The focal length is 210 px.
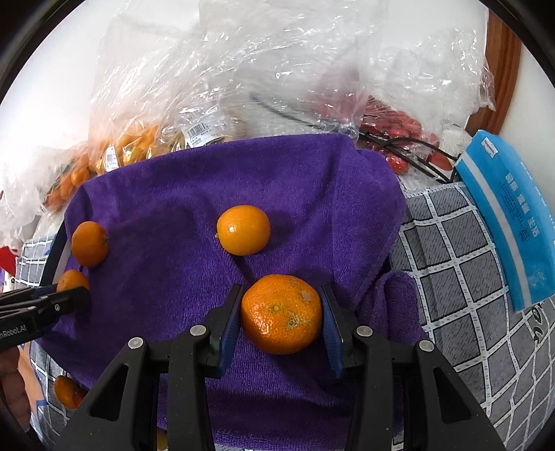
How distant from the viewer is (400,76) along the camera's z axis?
184mm

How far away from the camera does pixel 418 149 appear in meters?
0.174

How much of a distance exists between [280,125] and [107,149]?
0.858 ft

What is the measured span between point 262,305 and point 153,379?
0.195 feet

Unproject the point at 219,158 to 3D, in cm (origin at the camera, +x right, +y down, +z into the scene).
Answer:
(-5.3, -6.7, 17.2)

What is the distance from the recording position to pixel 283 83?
0.475ft

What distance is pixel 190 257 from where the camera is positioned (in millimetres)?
148

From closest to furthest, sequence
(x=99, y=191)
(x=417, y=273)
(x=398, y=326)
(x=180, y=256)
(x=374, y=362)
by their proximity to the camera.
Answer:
(x=374, y=362), (x=398, y=326), (x=417, y=273), (x=180, y=256), (x=99, y=191)

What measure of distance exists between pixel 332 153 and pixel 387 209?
6.6 centimetres

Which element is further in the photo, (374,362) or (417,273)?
(417,273)

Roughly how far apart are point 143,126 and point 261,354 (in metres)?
0.301

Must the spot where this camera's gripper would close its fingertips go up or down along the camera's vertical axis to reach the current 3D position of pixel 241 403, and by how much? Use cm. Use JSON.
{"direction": "down", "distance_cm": 5.9}

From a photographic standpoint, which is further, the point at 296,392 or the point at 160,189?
the point at 160,189

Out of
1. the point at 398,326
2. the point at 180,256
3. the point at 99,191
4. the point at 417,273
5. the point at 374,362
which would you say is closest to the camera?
the point at 374,362

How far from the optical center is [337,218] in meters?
0.142

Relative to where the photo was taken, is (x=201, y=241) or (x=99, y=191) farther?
(x=99, y=191)

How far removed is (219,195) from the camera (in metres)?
0.174

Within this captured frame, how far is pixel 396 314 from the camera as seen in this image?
0.288 ft

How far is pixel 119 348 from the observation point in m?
0.112

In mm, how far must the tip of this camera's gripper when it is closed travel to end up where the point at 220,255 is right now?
51

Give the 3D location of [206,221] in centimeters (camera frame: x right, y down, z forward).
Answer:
(-5.9, -1.2, 16.3)

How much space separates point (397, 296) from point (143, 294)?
169 millimetres

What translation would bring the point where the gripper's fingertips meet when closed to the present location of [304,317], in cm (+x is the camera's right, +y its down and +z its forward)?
(1.0, 0.0, -3.7)

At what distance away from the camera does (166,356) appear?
0.209 ft

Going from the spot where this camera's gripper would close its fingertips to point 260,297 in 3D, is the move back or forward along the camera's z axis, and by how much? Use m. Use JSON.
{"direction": "back", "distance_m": 0.032}

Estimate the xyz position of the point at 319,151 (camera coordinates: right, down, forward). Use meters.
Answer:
(0.030, -0.068, 0.159)

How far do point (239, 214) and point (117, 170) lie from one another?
17.5 centimetres
